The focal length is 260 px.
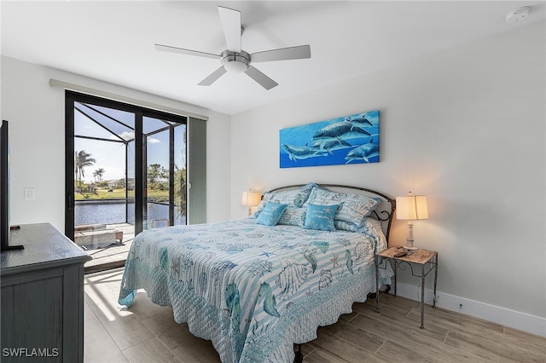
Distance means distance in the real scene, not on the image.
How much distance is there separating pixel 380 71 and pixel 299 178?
5.81 ft

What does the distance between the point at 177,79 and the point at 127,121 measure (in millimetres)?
1153

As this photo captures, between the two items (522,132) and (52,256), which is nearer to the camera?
(52,256)

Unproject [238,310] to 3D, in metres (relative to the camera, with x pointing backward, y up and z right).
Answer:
(-1.53, -0.75, -0.20)

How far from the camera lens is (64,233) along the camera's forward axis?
3324 millimetres

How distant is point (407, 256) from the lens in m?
2.50

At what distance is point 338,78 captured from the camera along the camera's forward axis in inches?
136

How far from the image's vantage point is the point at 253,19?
7.27 feet

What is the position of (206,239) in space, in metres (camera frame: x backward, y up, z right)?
(-2.36, -0.52, -0.60)

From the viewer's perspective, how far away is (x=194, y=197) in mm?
4621

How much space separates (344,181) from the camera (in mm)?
3482

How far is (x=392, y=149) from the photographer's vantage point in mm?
3084

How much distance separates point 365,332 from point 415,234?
49.4 inches

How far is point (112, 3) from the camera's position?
2047 mm

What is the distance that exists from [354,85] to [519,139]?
70.4 inches

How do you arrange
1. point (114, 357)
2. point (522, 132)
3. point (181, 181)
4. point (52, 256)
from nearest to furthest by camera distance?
point (52, 256)
point (114, 357)
point (522, 132)
point (181, 181)

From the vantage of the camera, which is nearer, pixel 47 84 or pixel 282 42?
pixel 282 42

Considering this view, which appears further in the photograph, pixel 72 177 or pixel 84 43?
pixel 72 177

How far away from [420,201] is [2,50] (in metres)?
4.61

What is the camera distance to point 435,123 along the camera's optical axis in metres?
2.77

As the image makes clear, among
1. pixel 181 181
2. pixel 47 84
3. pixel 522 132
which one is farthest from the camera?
pixel 181 181

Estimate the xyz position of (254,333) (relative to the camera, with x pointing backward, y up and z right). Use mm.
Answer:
(-1472, -851, -102)

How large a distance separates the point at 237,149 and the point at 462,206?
3.64 m
